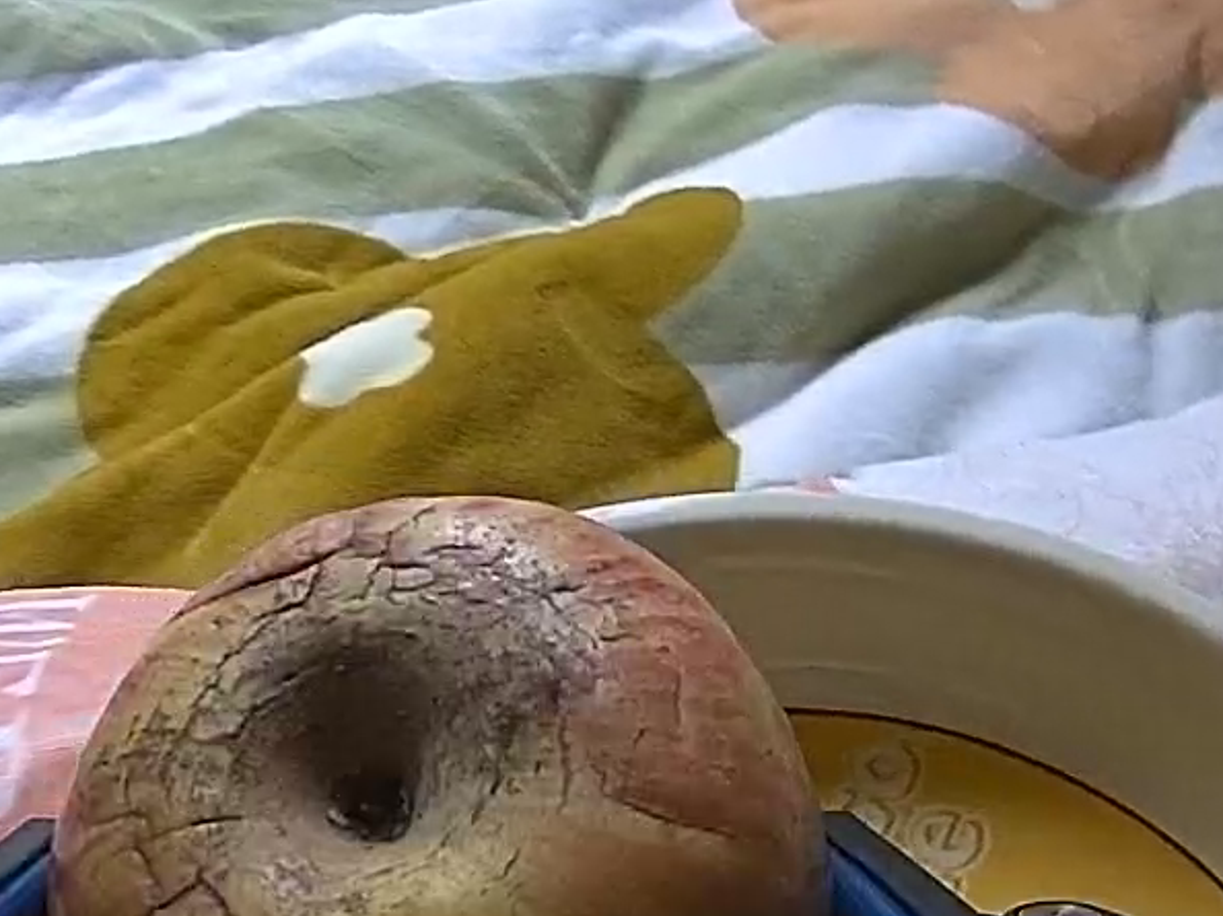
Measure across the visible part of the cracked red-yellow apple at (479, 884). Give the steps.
Real size ~ 6.2 cm
Edges: (50, 884), (824, 884)
Size in the image = 824 - 50 = 774 px
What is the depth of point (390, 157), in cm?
62.8
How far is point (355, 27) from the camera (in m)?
0.69
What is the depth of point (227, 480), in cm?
51.2
